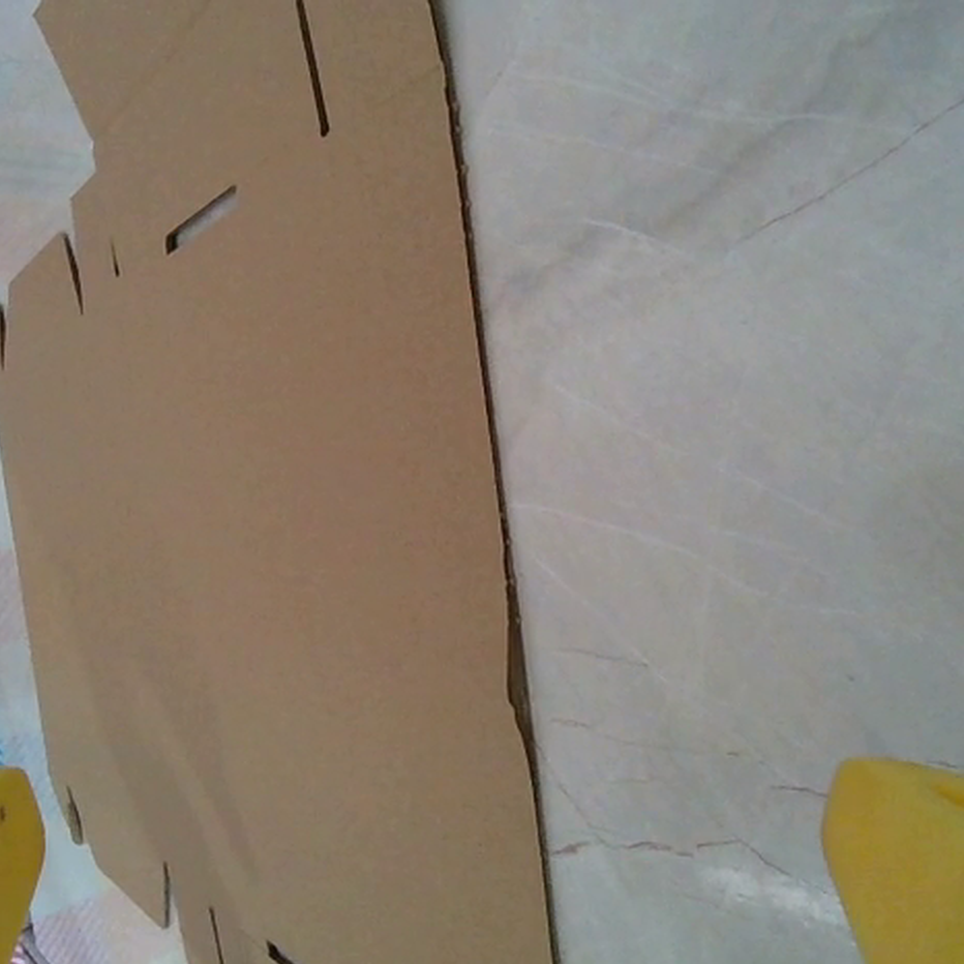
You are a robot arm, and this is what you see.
In the picture, is moving to the narrow slit near (282, 960) from the centre a move towards or away from the right edge?
away from

Suppose you trimmed away the right half of the picture. Would most of the cardboard near (241, 394) remain?
yes

